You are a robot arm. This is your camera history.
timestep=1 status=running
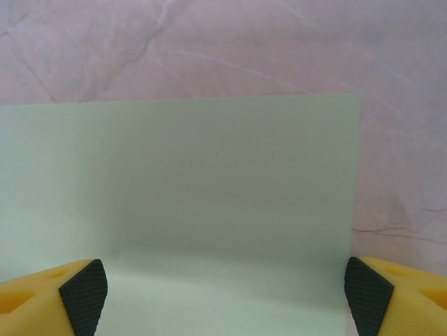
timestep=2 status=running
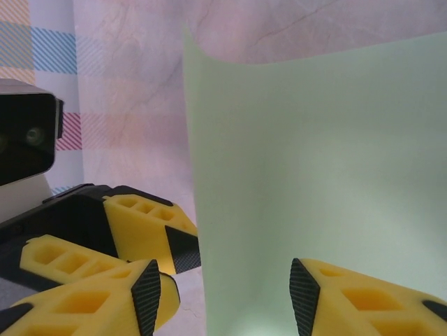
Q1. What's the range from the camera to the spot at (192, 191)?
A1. 9.4 in

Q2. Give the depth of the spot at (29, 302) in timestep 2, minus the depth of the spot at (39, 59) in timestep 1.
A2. -1.5 in

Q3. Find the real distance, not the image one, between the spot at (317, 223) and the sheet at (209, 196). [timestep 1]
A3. 1.5 in

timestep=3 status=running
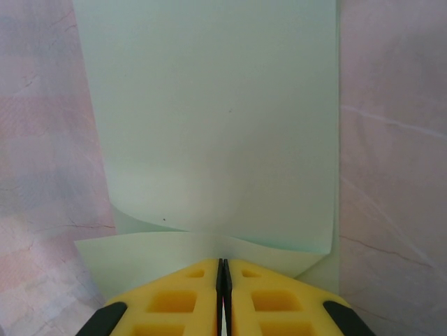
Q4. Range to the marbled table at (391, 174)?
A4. 2.3 in

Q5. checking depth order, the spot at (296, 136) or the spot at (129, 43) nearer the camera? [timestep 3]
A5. the spot at (296, 136)

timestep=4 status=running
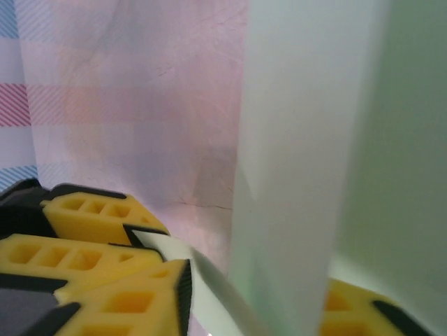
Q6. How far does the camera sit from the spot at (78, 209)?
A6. 5.4 in

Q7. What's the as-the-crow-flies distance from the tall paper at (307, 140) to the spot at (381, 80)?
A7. 1.2 in

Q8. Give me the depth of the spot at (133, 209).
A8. 5.4 in

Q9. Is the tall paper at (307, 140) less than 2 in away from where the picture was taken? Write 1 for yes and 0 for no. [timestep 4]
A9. 0

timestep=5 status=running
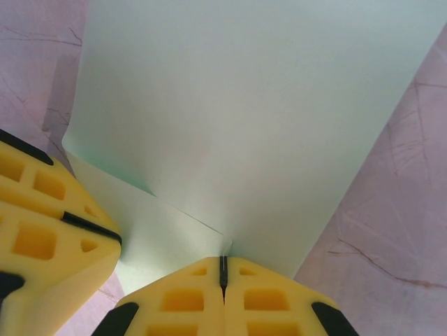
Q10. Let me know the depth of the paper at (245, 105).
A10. 3.1 in

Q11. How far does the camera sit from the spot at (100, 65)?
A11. 3.6 in

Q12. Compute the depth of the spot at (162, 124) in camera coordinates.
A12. 3.5 in

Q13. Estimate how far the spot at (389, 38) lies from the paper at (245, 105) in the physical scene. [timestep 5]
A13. 1.5 in

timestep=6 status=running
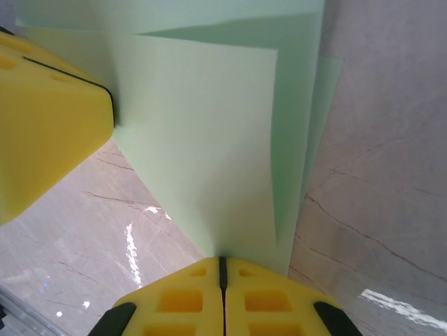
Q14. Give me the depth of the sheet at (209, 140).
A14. 2.9 in

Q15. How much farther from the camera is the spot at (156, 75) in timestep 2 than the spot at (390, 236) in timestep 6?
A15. 8.4 in

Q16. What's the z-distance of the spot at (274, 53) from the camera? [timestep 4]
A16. 4.2 in

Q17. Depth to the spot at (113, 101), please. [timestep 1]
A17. 3.9 in

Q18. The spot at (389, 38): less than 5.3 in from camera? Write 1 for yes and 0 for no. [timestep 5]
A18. 1

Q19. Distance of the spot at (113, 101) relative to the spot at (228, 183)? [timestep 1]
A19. 2.0 in

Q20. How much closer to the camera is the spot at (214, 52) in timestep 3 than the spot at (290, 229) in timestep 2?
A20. 3.1 in

